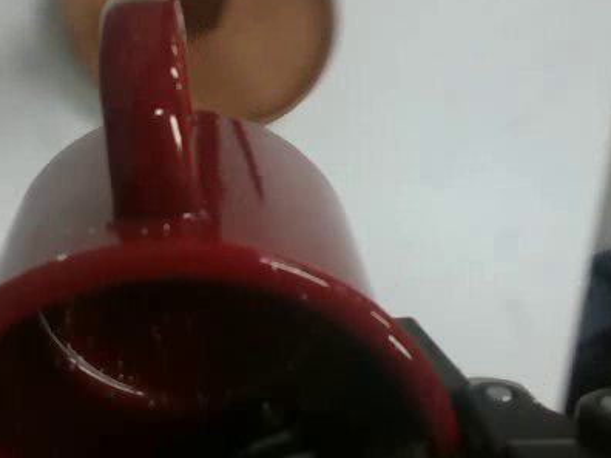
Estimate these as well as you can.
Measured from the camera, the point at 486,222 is 513 mm away.
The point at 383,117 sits 513 mm from the camera.
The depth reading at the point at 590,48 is 552 mm.
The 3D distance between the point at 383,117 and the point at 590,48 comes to 136 mm.
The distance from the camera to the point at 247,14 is 493 mm.
